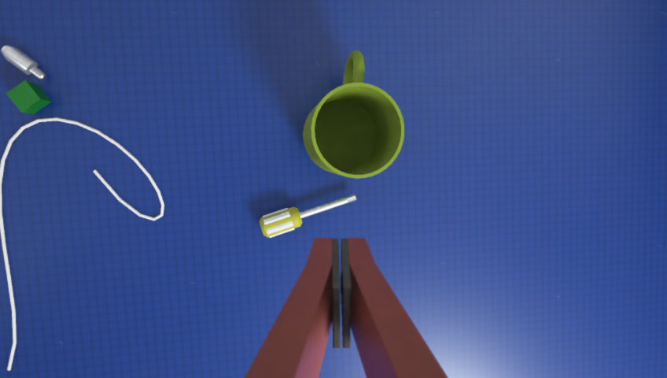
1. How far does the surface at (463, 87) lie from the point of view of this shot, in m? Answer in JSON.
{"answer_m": 0.503}
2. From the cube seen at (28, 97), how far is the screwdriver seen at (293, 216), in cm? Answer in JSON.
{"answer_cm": 27.6}
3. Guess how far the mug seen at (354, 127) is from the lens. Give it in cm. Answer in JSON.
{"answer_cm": 48.5}
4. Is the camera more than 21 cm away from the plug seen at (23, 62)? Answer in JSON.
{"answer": true}
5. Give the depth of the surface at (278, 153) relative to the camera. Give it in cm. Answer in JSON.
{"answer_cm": 48.0}
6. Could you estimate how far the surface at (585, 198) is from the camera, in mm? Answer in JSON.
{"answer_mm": 534}
